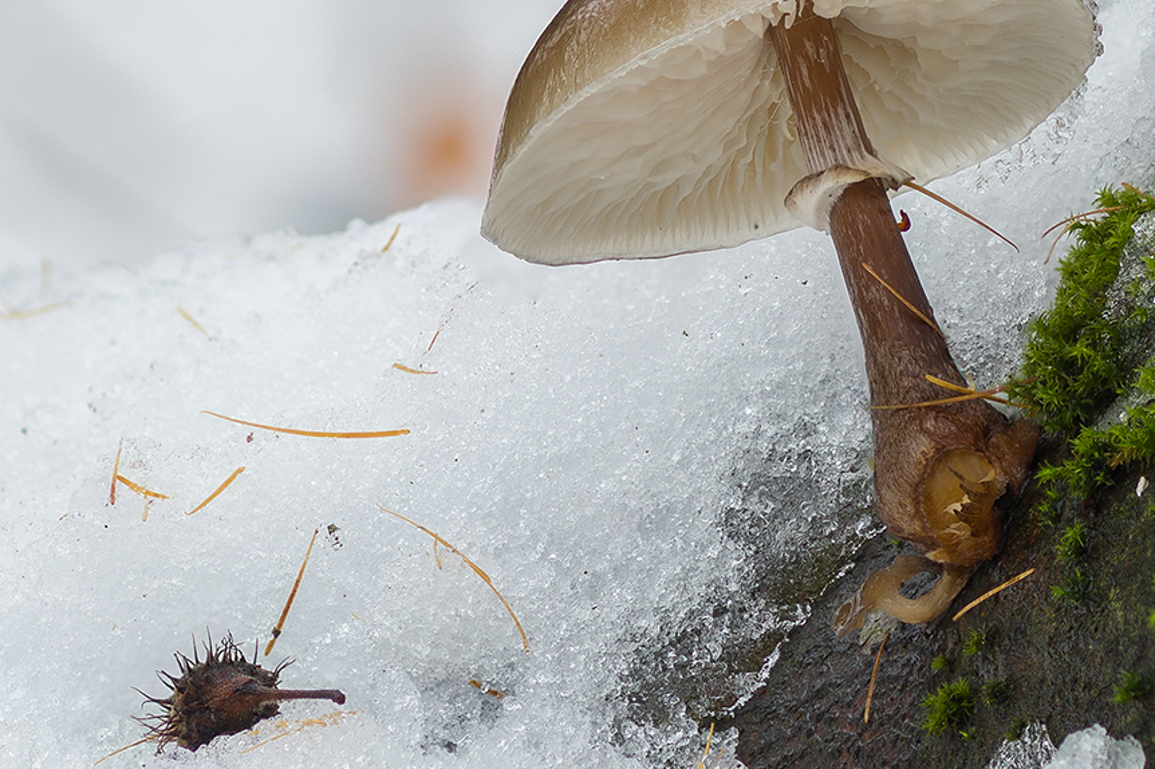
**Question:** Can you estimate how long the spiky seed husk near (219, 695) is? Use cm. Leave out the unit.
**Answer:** 2.6

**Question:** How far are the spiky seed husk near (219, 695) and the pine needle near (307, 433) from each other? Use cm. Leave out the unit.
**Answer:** 4.4

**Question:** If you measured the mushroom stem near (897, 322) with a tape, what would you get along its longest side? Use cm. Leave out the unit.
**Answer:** 7.1

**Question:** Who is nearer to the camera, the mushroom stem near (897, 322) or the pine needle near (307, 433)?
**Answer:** mushroom stem

